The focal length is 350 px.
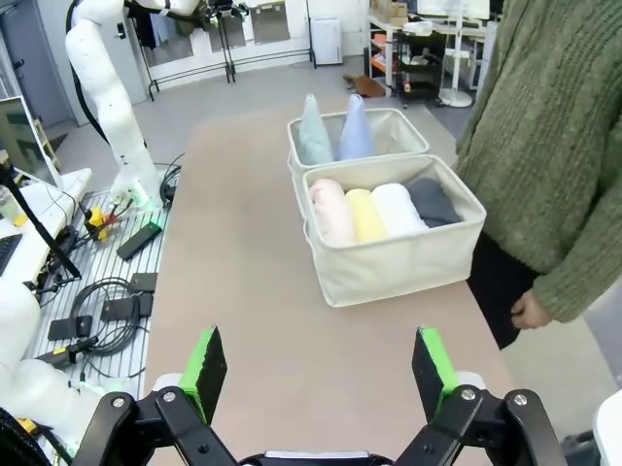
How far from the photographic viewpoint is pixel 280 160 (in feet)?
3.101

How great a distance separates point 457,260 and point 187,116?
3510mm

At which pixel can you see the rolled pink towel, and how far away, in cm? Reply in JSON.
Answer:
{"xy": [330, 211], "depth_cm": 61.8}

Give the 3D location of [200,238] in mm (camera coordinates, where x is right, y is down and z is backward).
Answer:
(-246, -6, -761)

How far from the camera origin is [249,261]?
0.702 metres

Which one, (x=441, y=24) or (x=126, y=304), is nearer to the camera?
(x=126, y=304)

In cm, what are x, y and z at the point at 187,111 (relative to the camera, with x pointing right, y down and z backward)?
(-134.2, -140.6, -348.1)

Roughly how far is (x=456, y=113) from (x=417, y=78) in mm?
510

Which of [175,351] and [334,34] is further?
[334,34]

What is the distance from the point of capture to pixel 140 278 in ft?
2.853

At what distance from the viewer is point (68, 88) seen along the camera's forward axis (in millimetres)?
3685

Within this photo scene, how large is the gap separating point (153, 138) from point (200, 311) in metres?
3.058

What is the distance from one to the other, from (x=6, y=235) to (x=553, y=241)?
1643mm

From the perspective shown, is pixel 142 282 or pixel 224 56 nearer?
pixel 142 282

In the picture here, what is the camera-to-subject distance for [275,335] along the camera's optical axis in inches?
22.86

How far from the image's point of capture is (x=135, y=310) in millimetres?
791

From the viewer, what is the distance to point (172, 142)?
9.888 ft

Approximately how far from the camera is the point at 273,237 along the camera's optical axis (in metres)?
0.743
